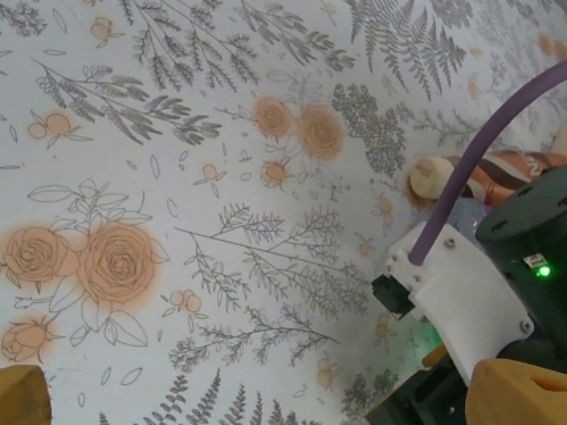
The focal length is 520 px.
Which is nearer in depth, the point at x=561, y=24 or the point at x=69, y=32?
Answer: The point at x=69, y=32.
i need the depth for the point at x=374, y=135
Answer: 0.405 m.
If you stretched a string from the point at x=374, y=135 straight to the point at x=61, y=19, how long would it be?
Answer: 0.238 m.
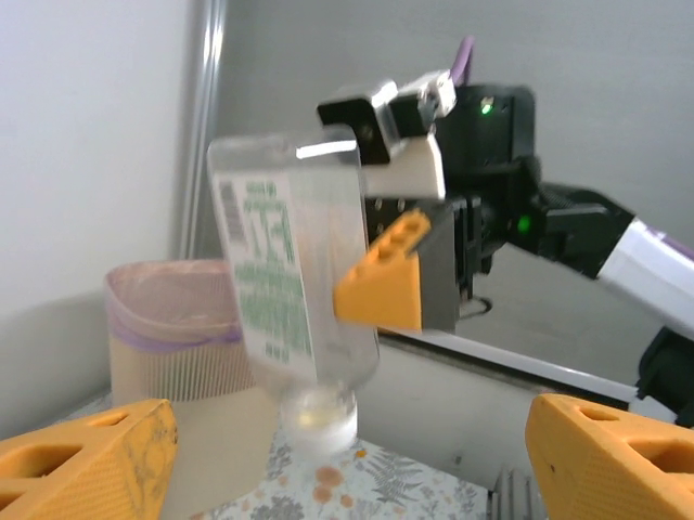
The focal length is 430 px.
Which is nearer in depth, the point at x=307, y=220 or the point at x=47, y=400?
Answer: The point at x=307, y=220.
i need the depth for the point at x=622, y=137
Answer: 0.678 m.
If you stretched a string from the point at x=435, y=365 straight to the point at x=47, y=400, how long would it be?
Answer: 0.726 m.
